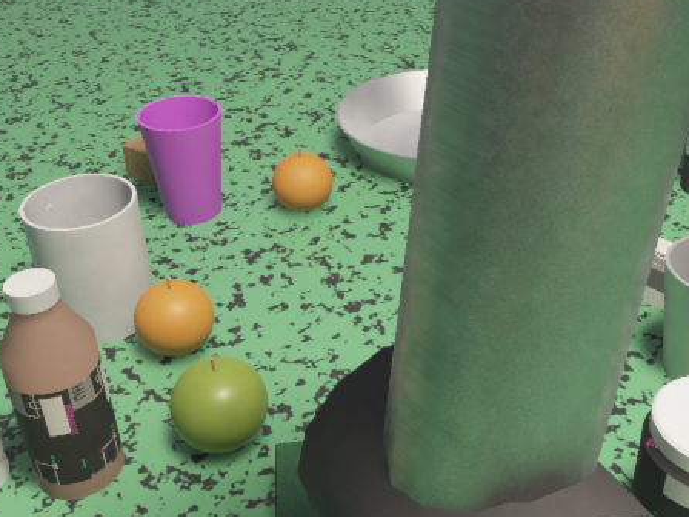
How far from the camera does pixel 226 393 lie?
2.041 ft

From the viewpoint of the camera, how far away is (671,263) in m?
0.668

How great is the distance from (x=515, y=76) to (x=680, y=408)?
0.354m

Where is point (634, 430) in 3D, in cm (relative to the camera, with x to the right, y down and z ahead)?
(21.1, 12.5, 65.1)

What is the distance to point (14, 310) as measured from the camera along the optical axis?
1.835ft

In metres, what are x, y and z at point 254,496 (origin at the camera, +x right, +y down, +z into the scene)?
(-0.060, 0.160, 0.622)

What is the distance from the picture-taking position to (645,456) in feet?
1.746

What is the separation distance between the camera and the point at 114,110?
45.15 inches

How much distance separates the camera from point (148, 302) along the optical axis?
719 millimetres

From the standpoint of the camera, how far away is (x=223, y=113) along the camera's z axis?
112.8 cm

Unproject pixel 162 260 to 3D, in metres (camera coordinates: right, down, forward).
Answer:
(-0.170, 0.002, 0.862)

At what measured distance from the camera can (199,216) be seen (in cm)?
90.8

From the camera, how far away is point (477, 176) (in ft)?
0.844
